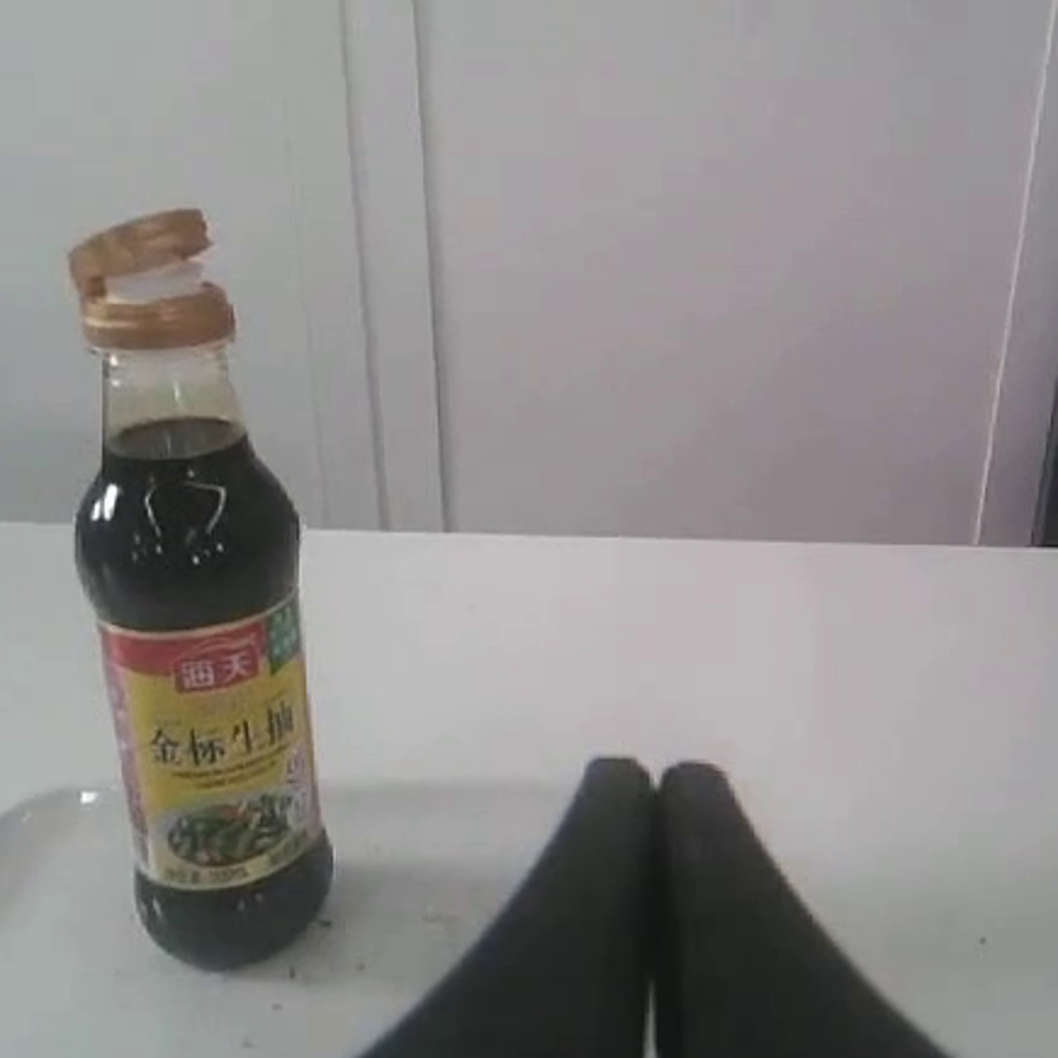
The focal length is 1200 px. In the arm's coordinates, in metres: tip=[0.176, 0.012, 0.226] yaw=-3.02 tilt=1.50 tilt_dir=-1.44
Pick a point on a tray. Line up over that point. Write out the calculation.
Tray: pixel (42, 1034)
Where the gripper would land: below the image
Offset right in the image ≈ -0.201 m
Offset up in the image ≈ 0.192 m
Image right, in the arm's axes = (cos(yaw), sin(yaw)) = (cos(-3.02), sin(-3.02)) = (-0.993, -0.121)
Image up, in the arm's axes = (-sin(yaw), cos(yaw)) = (0.121, -0.993)
Move = offset right · image right + offset up · image up = -0.201 · (-0.993, -0.121) + 0.192 · (0.121, -0.993) = (0.223, -0.166) m
New position = tip + move = (0.176, 0.012) + (0.223, -0.166) = (0.399, -0.154) m
Distance to move = √(0.223² + (-0.166)²) = 0.278 m
Lined up to begin with (within 0.02 m)? 0.278 ≥ 0.02, so no
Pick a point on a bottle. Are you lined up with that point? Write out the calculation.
Bottle: pixel (188, 524)
Where the gripper would land: below the image
Offset right in the image ≈ -0.137 m
Offset up in the image ≈ 0.230 m
Image right, in the arm's axes = (cos(yaw), sin(yaw)) = (cos(-3.02), sin(-3.02)) = (-0.993, -0.121)
Image up, in the arm's axes = (-sin(yaw), cos(yaw)) = (0.121, -0.993)
Move = offset right · image right + offset up · image up = -0.137 · (-0.993, -0.121) + 0.230 · (0.121, -0.993) = (0.164, -0.212) m
New position = tip + move = (0.176, 0.012) + (0.164, -0.212) = (0.340, -0.200) m
Distance to move = √(0.164² + (-0.212)²) = 0.268 m
Lined up (within 0.02 m)? 0.268 ≥ 0.02, so no
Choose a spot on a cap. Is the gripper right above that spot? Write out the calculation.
Cap: pixel (147, 297)
Where the gripper would land: below the image
Offset right in the image ≈ -0.141 m
Offset up in the image ≈ 0.243 m
Image right, in the arm's axes = (cos(yaw), sin(yaw)) = (cos(-3.02), sin(-3.02)) = (-0.993, -0.121)
Image up, in the arm's axes = (-sin(yaw), cos(yaw)) = (0.121, -0.993)
Move = offset right · image right + offset up · image up = -0.141 · (-0.993, -0.121) + 0.243 · (0.121, -0.993) = (0.169, -0.224) m
New position = tip + move = (0.176, 0.012) + (0.169, -0.224) = (0.345, -0.212) m
Distance to move = √(0.169² + (-0.224)²) = 0.281 m
Lined up (within 0.02 m)? 0.281 ≥ 0.02, so no
